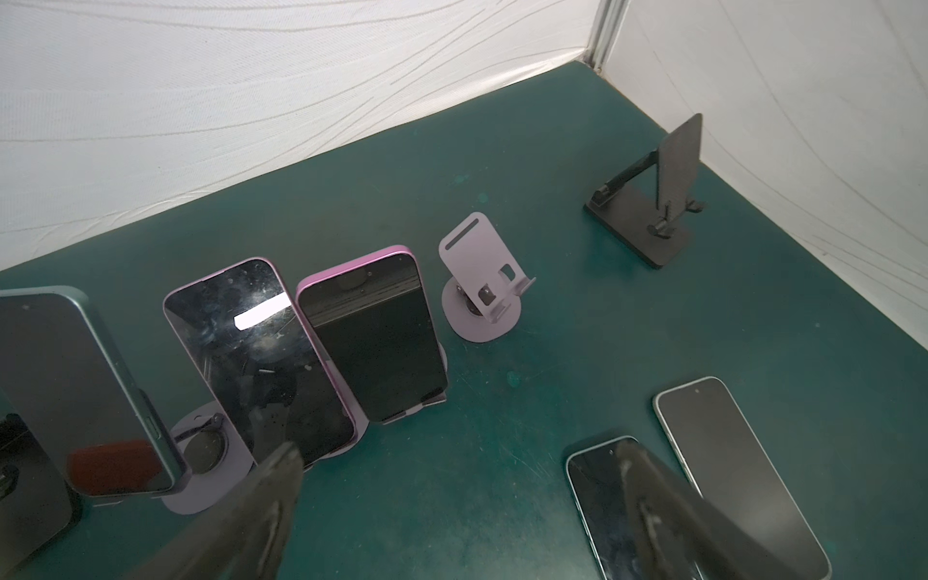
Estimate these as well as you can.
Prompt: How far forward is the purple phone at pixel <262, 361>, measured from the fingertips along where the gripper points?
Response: About 12.0 centimeters

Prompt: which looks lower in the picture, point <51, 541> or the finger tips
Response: Point <51, 541>

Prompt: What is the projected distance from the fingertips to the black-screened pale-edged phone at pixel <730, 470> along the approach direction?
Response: About 11.6 centimeters

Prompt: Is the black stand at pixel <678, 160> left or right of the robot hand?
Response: Right

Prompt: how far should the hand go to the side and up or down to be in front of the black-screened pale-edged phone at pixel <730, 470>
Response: Right: 23.5 centimeters / down: 17.3 centimeters

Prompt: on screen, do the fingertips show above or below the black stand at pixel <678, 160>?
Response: Below

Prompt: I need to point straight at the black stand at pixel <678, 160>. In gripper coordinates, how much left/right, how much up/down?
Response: Right: 21.8 centimeters / up: 4.3 centimeters

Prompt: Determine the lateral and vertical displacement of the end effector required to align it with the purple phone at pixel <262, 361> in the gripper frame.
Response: Left: 13.4 centimeters / down: 6.2 centimeters

